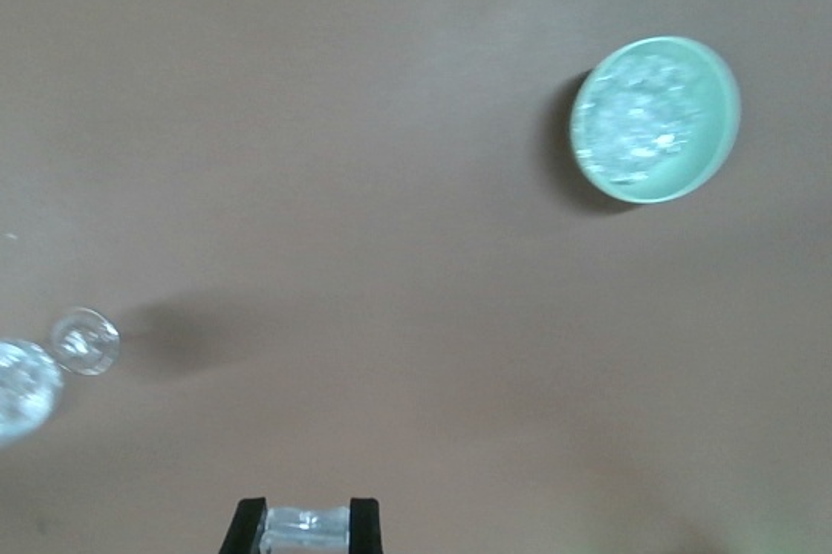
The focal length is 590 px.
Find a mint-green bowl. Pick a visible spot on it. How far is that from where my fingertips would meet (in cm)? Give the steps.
Where the fingertips would meet: pixel (307, 531), depth ≈ 16.4 cm
Mint-green bowl: pixel (684, 172), depth ≈ 52.1 cm
Forward = object depth − fingertip depth = 52.1 − 16.4 = 35.7 cm
Right of the fingertips ≈ 31.1 cm
Down from the fingertips ≈ -18.8 cm
Total distance = √(forward² + right² + down²) = √(35.7² + 31.1² + (-18.8)²) = 50.9 cm
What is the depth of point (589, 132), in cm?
52.1
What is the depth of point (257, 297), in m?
0.58
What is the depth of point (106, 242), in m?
0.57
